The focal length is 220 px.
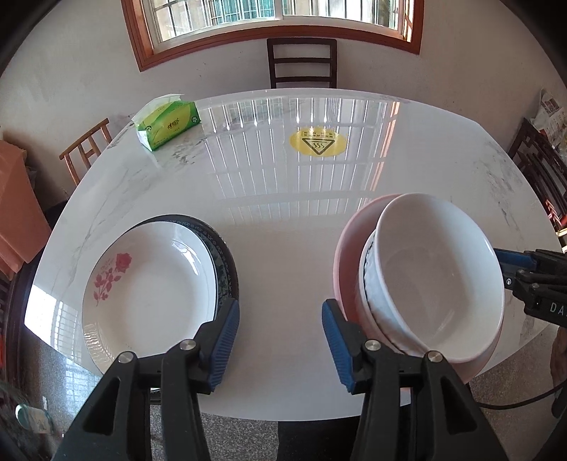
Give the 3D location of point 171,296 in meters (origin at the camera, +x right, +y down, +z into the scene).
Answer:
(-0.105, 0.050, 0.190)

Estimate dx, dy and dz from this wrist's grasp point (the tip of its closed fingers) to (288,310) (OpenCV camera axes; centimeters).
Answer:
(0.9, 2.4, 6.1)

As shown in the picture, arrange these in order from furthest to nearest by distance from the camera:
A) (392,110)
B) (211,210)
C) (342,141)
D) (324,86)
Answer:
(324,86)
(392,110)
(342,141)
(211,210)

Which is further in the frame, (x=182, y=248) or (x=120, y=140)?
(x=120, y=140)

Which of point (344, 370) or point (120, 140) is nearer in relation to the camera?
point (344, 370)

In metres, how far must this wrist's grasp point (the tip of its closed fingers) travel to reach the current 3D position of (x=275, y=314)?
0.066

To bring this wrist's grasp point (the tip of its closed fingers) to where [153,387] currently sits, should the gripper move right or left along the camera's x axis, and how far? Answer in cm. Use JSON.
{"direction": "left", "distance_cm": 4.9}

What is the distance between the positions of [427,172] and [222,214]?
0.325 meters

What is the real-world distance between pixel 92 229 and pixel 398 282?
1.443 ft

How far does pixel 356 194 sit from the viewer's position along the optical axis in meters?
0.261

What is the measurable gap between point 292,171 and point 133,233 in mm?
221

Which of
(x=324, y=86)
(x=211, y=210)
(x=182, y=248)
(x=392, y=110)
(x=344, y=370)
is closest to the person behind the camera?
(x=344, y=370)

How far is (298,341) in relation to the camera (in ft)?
0.576

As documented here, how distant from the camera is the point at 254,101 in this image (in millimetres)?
455

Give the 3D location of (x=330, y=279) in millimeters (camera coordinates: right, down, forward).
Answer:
(49, 33, 205)

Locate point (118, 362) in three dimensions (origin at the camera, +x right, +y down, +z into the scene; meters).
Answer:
(-0.062, 0.045, 0.058)

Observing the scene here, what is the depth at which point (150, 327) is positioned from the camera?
17.3 cm

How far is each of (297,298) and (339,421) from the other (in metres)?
0.125

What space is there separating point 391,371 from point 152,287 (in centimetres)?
21.8

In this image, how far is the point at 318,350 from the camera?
0.553 feet

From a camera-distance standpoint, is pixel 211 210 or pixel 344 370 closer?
pixel 344 370

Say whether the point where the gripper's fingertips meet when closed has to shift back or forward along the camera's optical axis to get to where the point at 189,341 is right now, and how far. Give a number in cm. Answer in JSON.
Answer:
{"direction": "back", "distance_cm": 5.5}

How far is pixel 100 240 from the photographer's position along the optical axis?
25.7cm

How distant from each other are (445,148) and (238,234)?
45.5 centimetres

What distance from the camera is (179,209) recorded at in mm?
271

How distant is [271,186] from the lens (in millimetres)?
277

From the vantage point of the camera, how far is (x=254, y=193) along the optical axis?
0.272 m
